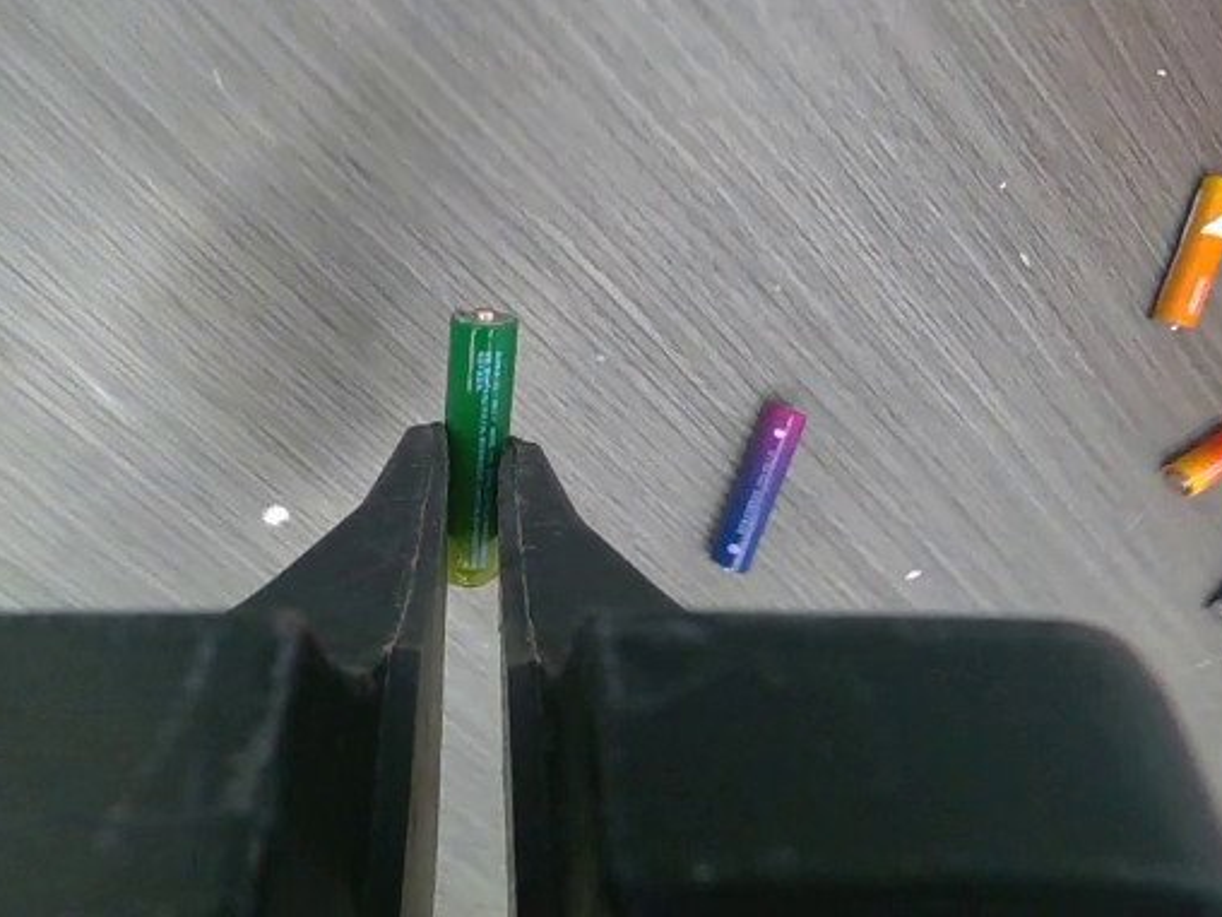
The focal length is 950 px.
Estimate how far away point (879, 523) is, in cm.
25.2
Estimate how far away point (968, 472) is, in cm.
25.6
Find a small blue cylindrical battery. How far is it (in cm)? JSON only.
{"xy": [780, 429], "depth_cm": 23.0}
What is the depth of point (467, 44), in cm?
20.7
